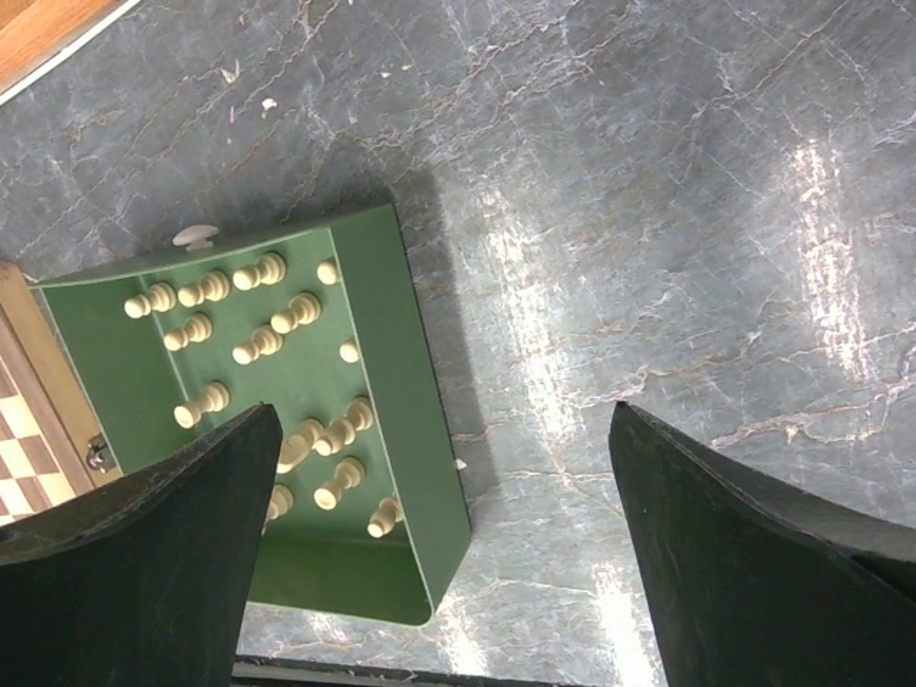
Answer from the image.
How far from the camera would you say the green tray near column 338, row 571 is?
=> Approximately 35 centimetres
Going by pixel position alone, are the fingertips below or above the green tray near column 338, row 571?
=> Above
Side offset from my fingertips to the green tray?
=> 6 centimetres to the left
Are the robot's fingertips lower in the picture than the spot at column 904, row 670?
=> No
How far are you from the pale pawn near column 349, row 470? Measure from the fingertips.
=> Approximately 21 centimetres
